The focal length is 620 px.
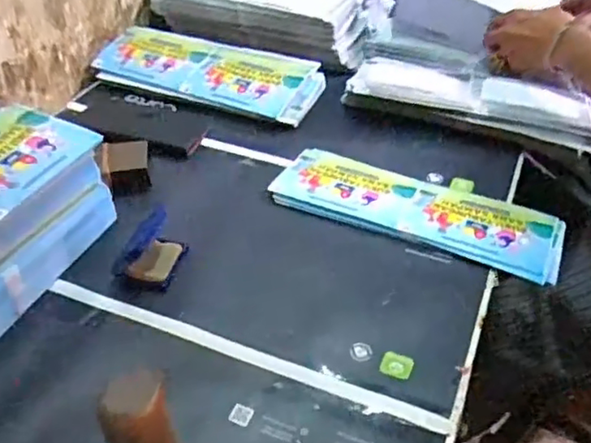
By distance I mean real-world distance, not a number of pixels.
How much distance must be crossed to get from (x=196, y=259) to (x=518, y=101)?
1.623ft

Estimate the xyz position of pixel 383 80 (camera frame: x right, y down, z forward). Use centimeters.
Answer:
(12.4, -19.9, 86.9)

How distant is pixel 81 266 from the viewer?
65.0cm

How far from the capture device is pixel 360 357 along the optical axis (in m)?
0.553

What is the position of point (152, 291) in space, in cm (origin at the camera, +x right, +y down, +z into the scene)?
(-14.0, 6.9, 60.4)

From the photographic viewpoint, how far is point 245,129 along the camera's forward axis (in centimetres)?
88.4

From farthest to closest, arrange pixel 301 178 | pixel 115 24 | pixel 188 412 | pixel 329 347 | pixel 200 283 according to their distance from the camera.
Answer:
pixel 115 24 > pixel 301 178 > pixel 200 283 > pixel 329 347 > pixel 188 412

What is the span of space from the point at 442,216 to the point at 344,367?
23.9 centimetres

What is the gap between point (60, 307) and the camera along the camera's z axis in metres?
0.598

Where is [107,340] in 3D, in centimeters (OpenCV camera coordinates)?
(-16.8, 10.6, 54.9)

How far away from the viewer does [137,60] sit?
0.956m

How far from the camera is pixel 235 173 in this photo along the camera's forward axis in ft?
2.543

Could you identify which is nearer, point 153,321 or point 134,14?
point 153,321

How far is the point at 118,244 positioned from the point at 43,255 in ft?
0.268

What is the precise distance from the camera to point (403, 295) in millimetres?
616

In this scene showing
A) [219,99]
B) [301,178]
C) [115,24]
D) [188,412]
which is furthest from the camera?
[115,24]

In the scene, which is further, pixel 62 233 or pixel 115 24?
pixel 115 24

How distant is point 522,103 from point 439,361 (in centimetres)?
44.0

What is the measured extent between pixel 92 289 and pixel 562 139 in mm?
601

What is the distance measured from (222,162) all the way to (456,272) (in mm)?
334

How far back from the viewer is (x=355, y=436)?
0.487 meters

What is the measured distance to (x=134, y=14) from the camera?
1.047m

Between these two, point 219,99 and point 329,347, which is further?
point 219,99
